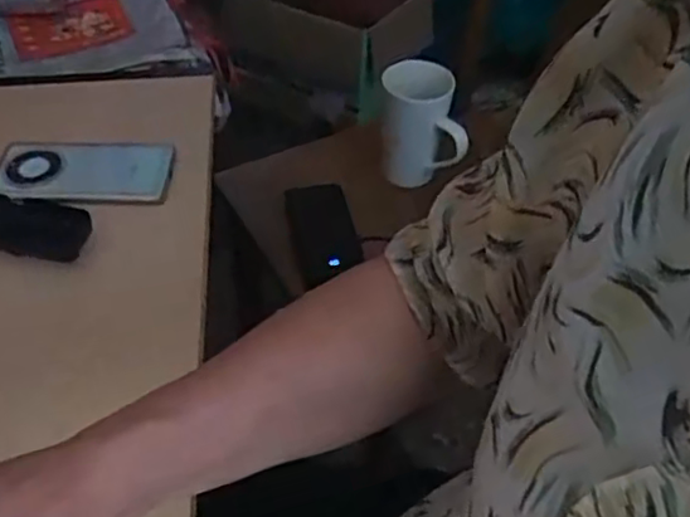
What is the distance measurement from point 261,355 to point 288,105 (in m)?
1.336

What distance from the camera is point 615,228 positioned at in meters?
0.266

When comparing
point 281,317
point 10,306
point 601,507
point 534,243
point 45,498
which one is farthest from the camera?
point 10,306

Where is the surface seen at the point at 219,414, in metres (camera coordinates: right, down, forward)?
(-0.054, 0.067, 0.315)

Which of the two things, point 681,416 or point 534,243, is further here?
point 534,243

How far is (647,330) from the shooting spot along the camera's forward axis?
0.816 ft

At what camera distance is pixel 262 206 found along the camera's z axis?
2.855ft

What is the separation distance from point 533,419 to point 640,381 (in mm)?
50

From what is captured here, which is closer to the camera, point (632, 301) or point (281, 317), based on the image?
point (632, 301)

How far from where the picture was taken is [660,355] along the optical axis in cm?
24.2

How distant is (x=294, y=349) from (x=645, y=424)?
17.2 centimetres

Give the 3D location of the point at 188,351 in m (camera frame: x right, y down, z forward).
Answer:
(-0.138, 0.082, 0.646)

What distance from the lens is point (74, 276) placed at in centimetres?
62.0

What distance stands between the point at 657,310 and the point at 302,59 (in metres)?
1.437

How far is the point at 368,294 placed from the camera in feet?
1.305

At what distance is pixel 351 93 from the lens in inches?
68.62

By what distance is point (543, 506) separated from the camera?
261mm

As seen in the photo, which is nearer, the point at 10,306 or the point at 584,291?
the point at 584,291

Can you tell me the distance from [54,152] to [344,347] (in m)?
0.449

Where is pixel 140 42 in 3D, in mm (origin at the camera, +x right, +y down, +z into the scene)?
(-332, -351, 1190)

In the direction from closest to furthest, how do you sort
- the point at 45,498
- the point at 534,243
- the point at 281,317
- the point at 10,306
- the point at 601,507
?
the point at 601,507 < the point at 45,498 < the point at 534,243 < the point at 281,317 < the point at 10,306

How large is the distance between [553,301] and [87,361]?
17.64 inches

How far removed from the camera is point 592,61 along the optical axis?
0.982 ft
